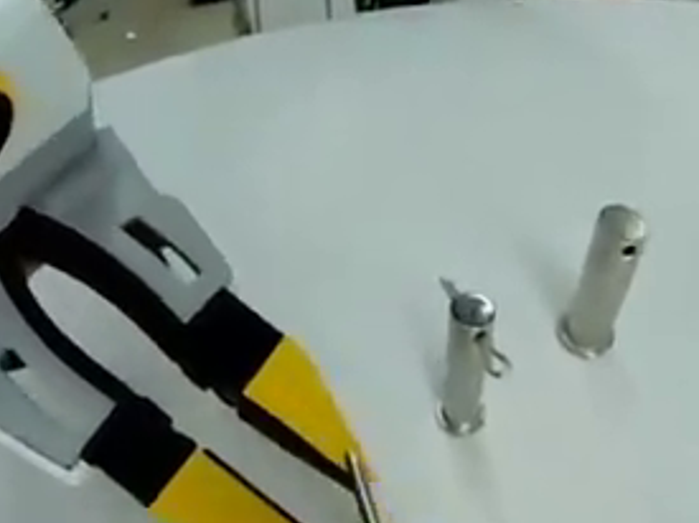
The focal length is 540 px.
The range from the camera to point (563, 344) is 21.4 cm.
The range from the camera to point (44, 161) is 12.3 cm.
The range from the camera to point (324, 450) is 13.5 cm.
The range from the camera to point (372, 321) is 23.3 cm.
